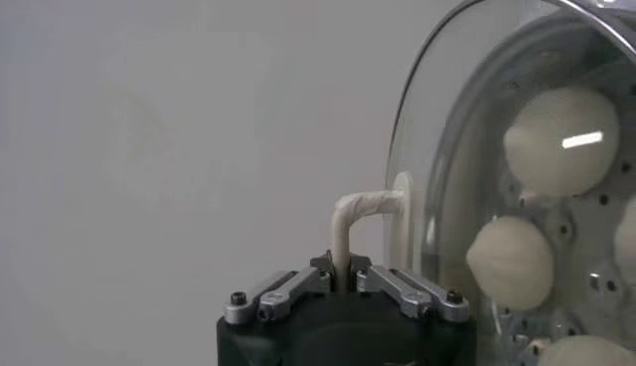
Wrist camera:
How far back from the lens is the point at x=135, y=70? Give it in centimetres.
53.0
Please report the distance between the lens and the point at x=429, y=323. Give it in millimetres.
144
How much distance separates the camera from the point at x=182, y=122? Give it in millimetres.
520
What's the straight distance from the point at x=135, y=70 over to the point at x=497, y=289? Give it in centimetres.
58.5
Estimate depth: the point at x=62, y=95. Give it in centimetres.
52.8
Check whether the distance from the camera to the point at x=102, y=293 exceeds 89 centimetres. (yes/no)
No.
